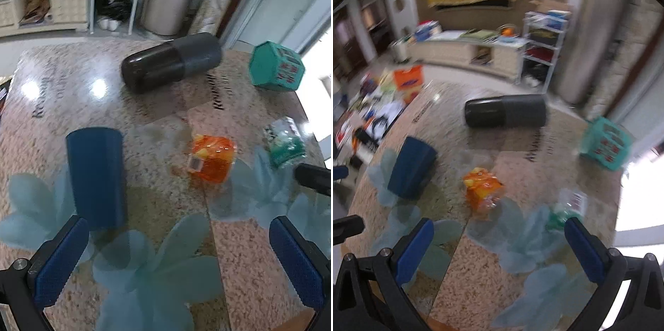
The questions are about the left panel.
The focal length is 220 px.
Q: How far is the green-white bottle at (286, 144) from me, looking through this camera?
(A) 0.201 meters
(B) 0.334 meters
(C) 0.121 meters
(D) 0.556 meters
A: (B) 0.334 meters
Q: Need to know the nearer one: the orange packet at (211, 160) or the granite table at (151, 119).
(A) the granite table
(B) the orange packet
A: (B) the orange packet
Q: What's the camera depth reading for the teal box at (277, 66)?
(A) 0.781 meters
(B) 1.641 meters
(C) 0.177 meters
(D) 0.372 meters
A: (D) 0.372 meters
